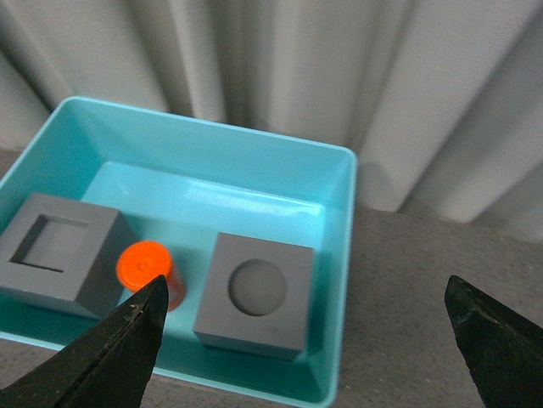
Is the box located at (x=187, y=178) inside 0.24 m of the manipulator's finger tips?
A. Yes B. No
B
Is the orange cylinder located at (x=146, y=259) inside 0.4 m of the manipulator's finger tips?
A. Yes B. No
A
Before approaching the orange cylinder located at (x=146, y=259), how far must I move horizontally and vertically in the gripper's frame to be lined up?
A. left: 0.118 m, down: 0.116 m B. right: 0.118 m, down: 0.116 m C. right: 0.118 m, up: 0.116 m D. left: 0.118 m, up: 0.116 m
A
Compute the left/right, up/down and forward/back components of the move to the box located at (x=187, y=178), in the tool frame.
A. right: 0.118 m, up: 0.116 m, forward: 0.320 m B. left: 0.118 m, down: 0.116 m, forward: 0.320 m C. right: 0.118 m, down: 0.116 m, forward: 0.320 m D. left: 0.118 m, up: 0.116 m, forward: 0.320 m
B
